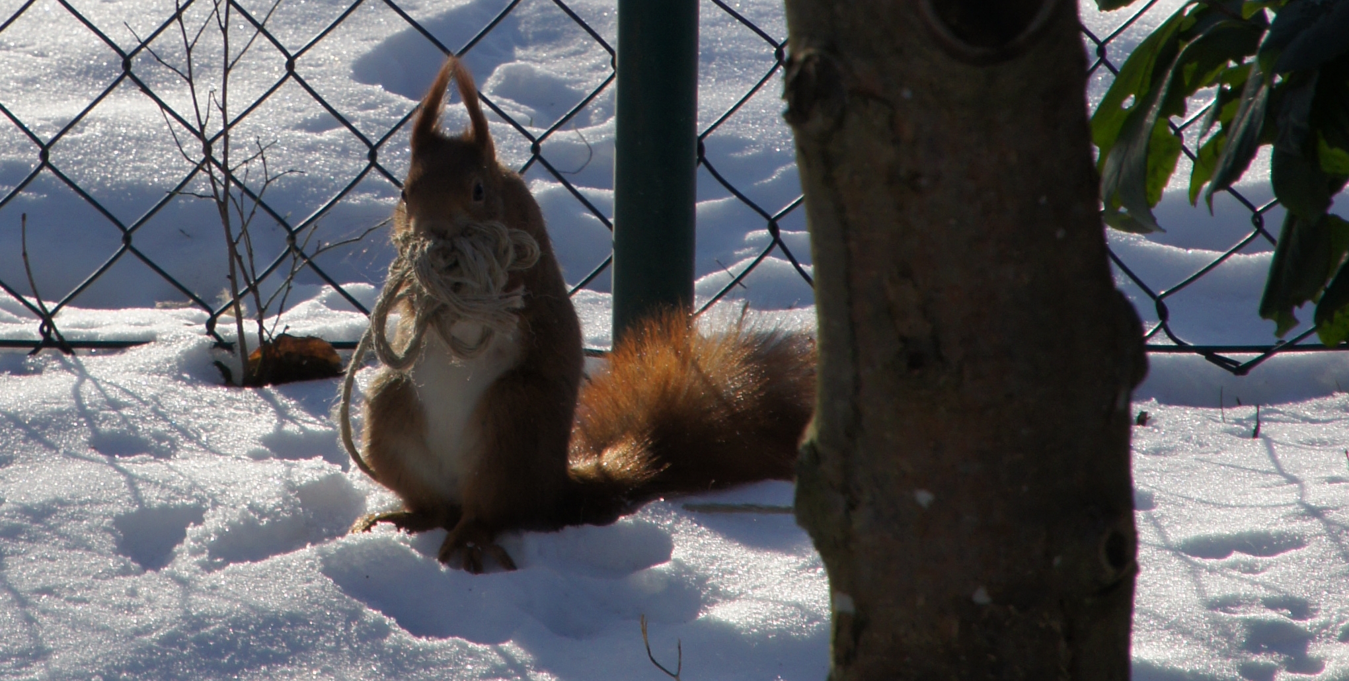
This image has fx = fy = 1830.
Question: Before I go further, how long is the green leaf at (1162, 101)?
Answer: 7.8 centimetres.

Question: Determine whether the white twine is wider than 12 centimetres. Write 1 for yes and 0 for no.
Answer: 0

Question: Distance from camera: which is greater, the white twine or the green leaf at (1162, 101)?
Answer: The white twine.

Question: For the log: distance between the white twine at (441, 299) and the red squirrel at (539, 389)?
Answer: 7.5 centimetres.

